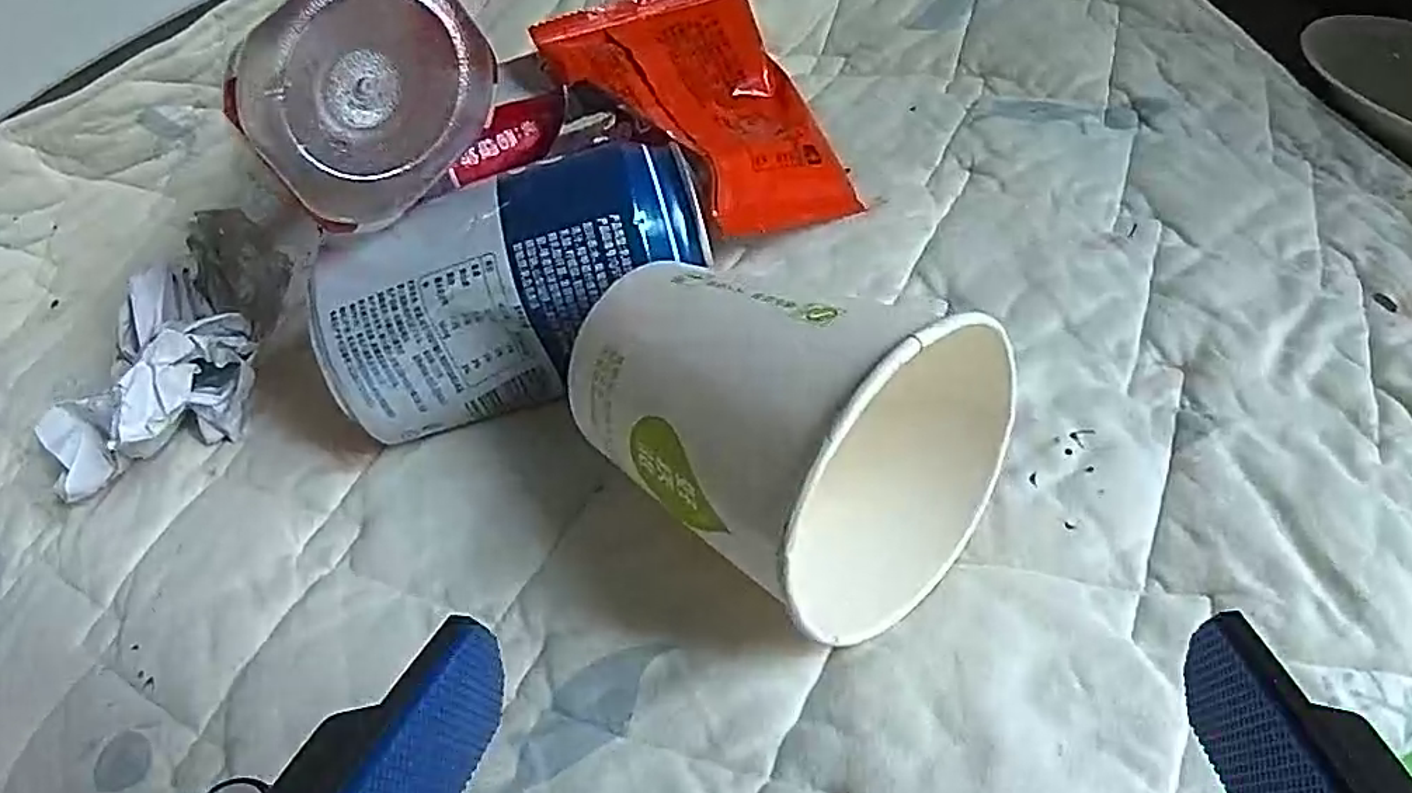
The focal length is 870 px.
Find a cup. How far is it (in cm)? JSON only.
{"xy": [799, 432], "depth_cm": 14.7}
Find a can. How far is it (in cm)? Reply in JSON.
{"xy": [504, 306], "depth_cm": 21.1}
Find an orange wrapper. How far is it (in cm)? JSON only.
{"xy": [722, 103], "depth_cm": 29.2}
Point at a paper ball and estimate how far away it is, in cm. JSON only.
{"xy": [160, 369], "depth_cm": 20.3}
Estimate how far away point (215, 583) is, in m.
0.204
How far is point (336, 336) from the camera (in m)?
0.200
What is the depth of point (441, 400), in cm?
22.3
